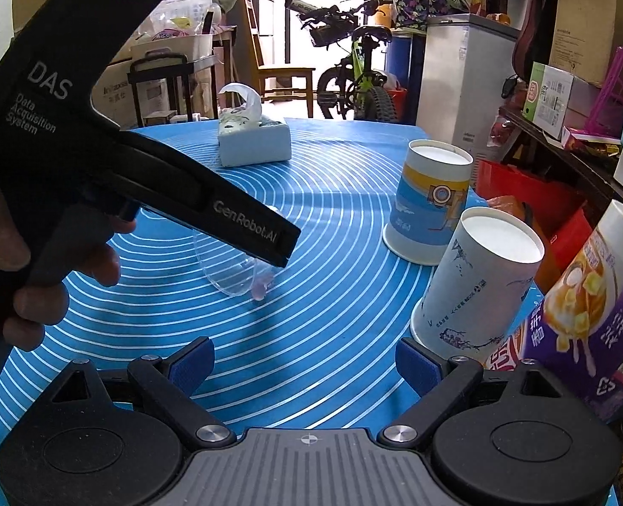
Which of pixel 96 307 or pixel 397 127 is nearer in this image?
pixel 96 307

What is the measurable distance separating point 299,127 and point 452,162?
375 millimetres

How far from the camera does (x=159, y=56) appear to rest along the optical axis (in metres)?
0.663

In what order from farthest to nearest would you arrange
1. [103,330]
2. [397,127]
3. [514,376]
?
[397,127]
[103,330]
[514,376]

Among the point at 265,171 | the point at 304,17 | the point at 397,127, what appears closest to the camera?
the point at 265,171

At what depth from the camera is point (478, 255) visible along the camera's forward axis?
136 mm

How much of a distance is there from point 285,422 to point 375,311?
0.310 ft

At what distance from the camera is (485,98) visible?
108.2cm

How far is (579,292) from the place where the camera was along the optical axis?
74 millimetres

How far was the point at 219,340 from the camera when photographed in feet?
0.602

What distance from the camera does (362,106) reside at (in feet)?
3.028

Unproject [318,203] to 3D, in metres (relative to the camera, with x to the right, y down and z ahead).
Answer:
(0.006, -0.049, 0.312)

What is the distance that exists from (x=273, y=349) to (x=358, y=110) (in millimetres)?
923

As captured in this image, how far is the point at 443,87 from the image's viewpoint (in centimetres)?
129.6

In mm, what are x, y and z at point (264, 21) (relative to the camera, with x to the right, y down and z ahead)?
(-353, -1789, 1956)

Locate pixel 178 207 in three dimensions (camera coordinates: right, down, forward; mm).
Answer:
(-40, -14, 90)

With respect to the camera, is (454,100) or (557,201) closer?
(557,201)

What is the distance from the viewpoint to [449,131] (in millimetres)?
1271

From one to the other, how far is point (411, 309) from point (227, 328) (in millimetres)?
122

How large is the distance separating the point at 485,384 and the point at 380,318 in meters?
0.122

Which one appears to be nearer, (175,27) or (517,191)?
(175,27)

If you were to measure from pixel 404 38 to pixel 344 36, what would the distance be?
0.669 meters

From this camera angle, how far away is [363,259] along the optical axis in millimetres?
246
